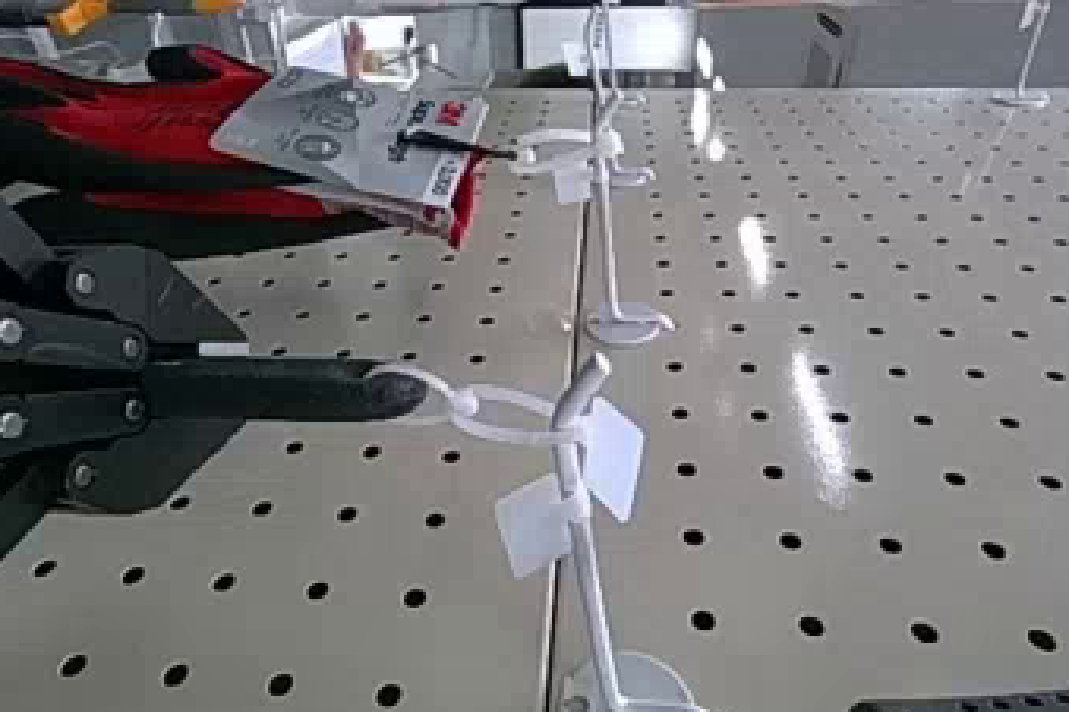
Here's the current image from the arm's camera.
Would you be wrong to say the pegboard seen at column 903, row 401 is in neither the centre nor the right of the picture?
Yes.
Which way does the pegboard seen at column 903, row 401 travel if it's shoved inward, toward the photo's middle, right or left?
Left.
